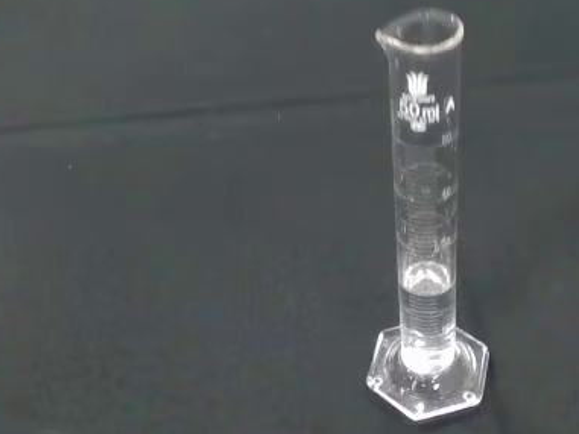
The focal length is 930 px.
How far does the camera sit from pixel <6, 46>?
[a] 733 mm [b] 340 mm [c] 158 mm [d] 1581 mm
[a]
What's the distance to pixel <181, 278> from the camera position?
[a] 745 mm [b] 528 mm
[b]
Nearer to camera: pixel <394, 12>, or pixel <575, 322>?
[a] pixel <575, 322> [b] pixel <394, 12>
[a]
Next: pixel <564, 281> or pixel <572, 147>, which is closer to the camera?
[a] pixel <564, 281> [b] pixel <572, 147>
[a]
From this vantage point, how far off is pixel <218, 421>?
[a] 131 mm [b] 299 mm [c] 198 mm [d] 454 mm
[d]
Now find how far pixel <181, 278> is from pixel <564, 281>.
[a] 212 mm [b] 446 mm
[a]
